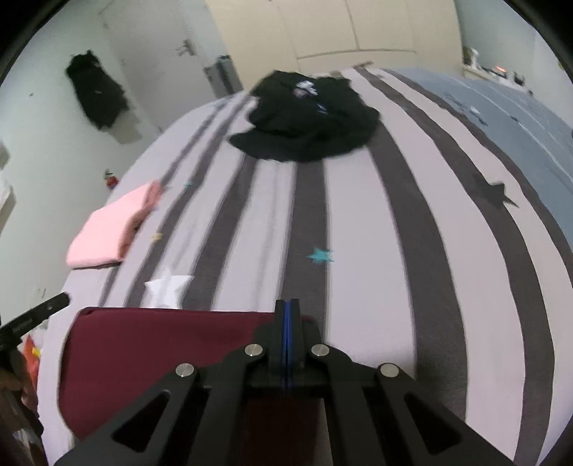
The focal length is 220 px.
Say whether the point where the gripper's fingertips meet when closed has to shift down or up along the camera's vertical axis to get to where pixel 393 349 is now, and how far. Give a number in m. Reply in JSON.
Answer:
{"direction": "down", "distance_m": 0.030}

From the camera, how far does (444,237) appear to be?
0.16 m

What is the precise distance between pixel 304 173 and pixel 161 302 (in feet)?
0.73

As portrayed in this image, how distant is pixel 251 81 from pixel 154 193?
1255 mm

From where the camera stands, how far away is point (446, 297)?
12.9cm

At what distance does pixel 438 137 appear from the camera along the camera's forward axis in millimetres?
239

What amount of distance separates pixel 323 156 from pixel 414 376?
0.26 m

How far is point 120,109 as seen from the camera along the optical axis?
1.25 meters

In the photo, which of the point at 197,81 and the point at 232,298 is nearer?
the point at 232,298

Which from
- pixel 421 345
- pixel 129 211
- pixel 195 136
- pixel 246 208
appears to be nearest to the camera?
pixel 421 345

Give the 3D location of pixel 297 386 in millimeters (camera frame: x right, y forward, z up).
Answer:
(4, 64, -46)

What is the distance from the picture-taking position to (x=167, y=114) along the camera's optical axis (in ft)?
5.79

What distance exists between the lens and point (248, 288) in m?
0.18

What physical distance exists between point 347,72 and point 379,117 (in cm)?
48.8

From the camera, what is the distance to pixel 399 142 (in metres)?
0.25

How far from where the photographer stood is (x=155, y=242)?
0.27 m

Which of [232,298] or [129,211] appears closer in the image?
[232,298]

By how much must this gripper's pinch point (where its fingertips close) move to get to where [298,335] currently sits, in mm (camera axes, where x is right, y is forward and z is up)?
(4, -42, 1)

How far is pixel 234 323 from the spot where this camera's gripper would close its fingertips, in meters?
0.05

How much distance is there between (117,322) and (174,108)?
2356mm

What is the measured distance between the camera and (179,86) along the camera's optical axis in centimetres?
152.0

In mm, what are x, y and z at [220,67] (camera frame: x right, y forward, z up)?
(-468, 1112, 1266)

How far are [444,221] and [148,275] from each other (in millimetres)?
324

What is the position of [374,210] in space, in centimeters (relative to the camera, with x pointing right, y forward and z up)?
(8.3, 19.6, 3.6)

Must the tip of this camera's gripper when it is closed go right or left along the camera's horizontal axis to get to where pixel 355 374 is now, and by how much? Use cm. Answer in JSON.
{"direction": "right", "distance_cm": 2.2}

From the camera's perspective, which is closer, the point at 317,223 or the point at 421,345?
the point at 421,345

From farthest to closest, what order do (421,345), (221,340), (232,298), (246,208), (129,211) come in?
(129,211), (246,208), (232,298), (221,340), (421,345)
